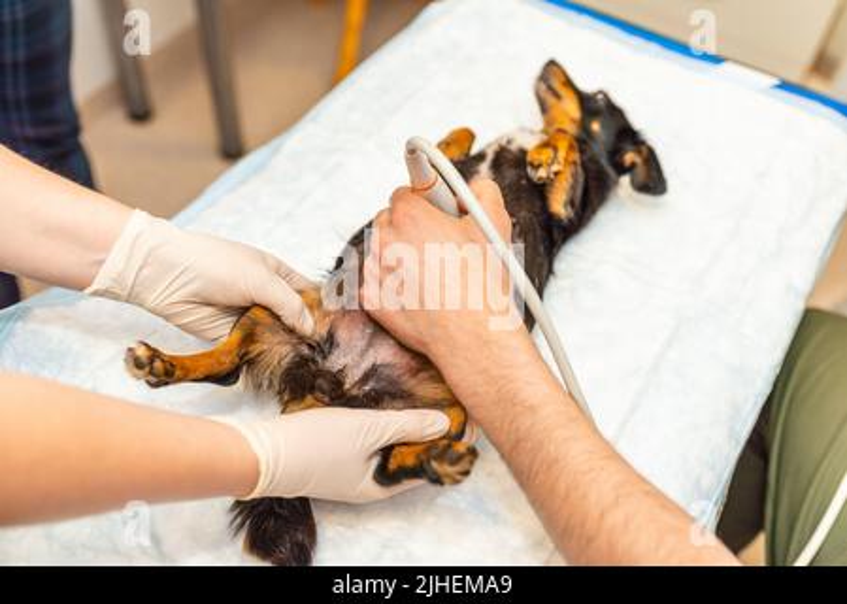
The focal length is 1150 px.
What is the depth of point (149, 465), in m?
0.779
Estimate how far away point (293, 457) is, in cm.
90.0
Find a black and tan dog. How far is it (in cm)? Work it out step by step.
Pixel: (368, 352)
Edges: (236, 503), (621, 114)
Apparent span = √((621 − 236)² + (503 − 114)²) = 547 px
Real span ≈ 50.4 cm
Depth = focal length × real span / apparent span = 1150 × 50.4 / 547 = 106.0 cm
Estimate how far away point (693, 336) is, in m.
1.144
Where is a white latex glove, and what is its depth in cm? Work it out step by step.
Pixel: (332, 450)
Edges: (259, 459), (446, 431)
Apparent span = √((446 − 259)² + (459 − 431)²) = 189 px
Real span ≈ 15.5 cm
Depth = focal length × real span / apparent span = 1150 × 15.5 / 189 = 94.3 cm
